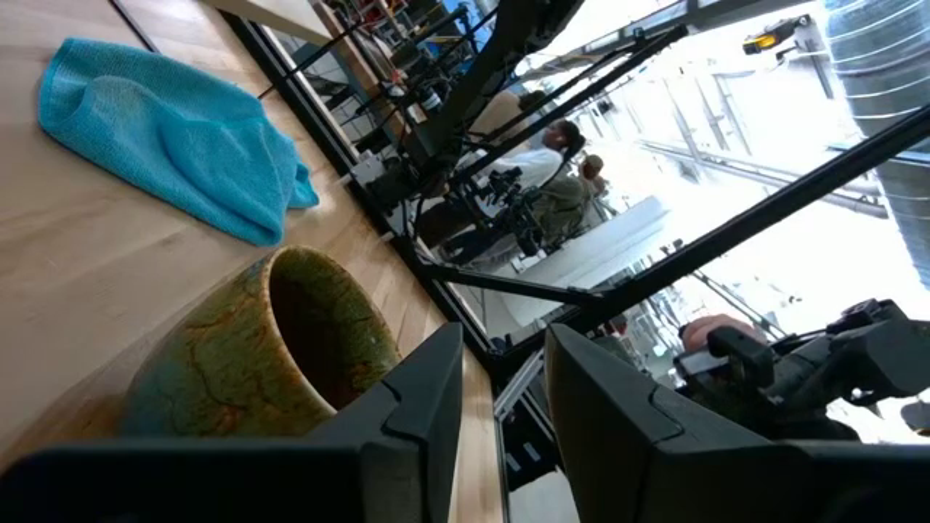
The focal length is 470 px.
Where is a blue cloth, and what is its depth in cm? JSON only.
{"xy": [153, 118], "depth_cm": 35.0}
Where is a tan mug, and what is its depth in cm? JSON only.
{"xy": [282, 347], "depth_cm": 17.4}
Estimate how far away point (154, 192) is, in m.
0.33
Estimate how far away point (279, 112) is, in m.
0.67
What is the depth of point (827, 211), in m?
3.46
